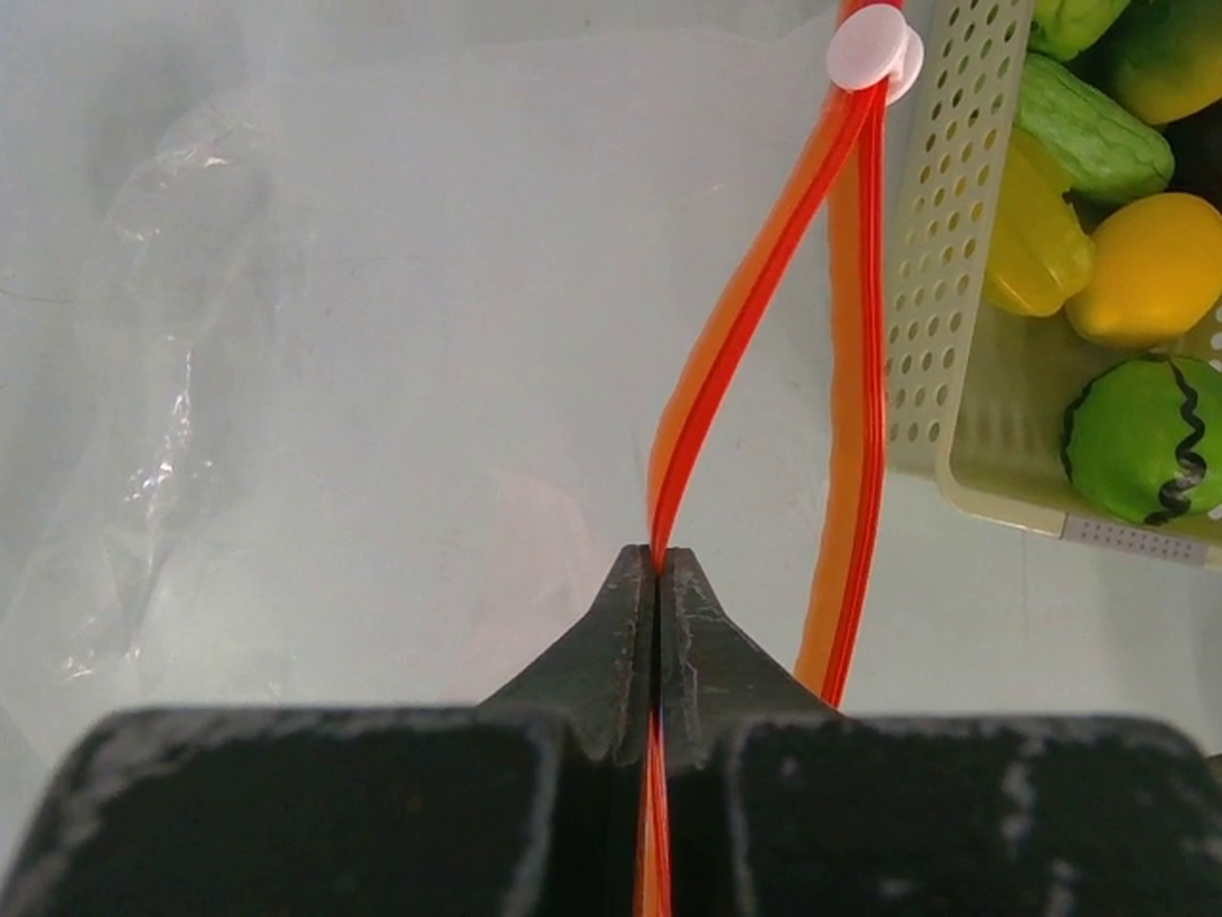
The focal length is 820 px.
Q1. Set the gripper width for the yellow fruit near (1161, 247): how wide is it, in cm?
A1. 6.2 cm

